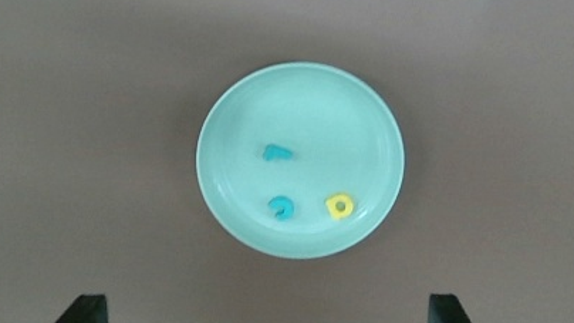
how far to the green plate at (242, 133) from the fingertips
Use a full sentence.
The gap between the jaw tips and the green plate at (242, 133) is about 381 millimetres.
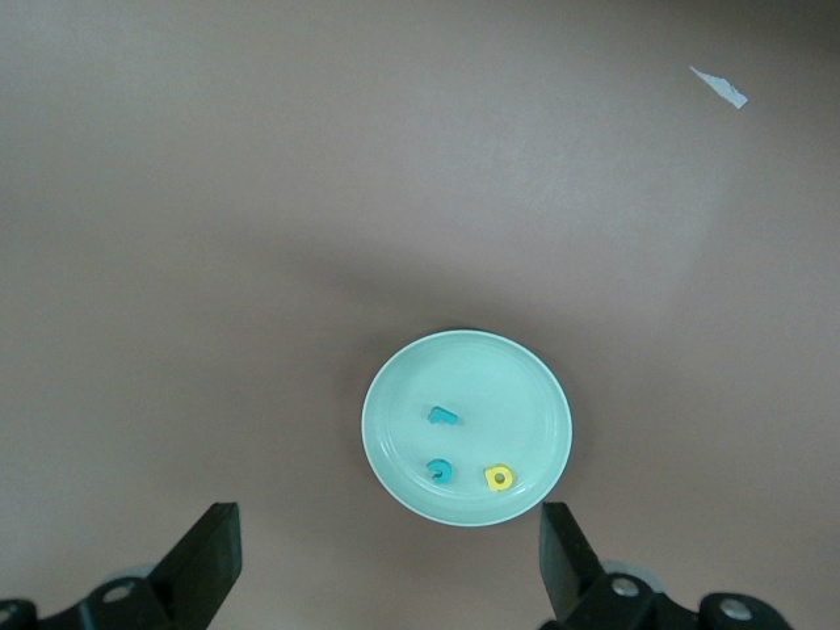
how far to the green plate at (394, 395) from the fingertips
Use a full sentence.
The gap between the jaw tips and the green plate at (394, 395) is about 337 millimetres.
